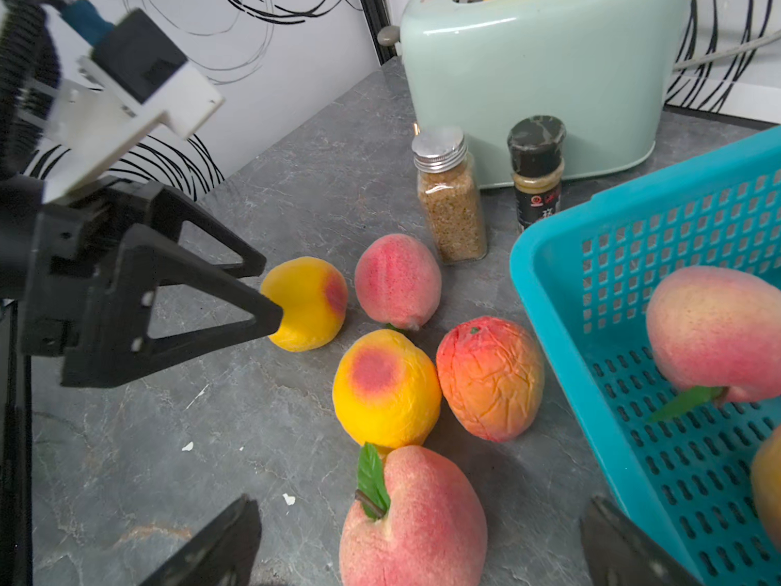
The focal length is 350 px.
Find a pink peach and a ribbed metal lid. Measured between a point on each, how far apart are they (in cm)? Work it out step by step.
Pink peach: at (728, 336), depth ≈ 17.6 cm
Ribbed metal lid: at (439, 143), depth ≈ 26.4 cm
Gap in the image plane ≈ 18.9 cm
Depth gap = 26.4 - 17.6 = 8.8 cm
Total distance = sqrt(gap in the image plane^2 + depth gap^2) = sqrt(18.9^2 + 8.8^2) = 20.8 cm
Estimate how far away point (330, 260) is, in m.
0.395
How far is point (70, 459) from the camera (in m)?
0.329
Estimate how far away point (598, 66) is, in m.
0.269
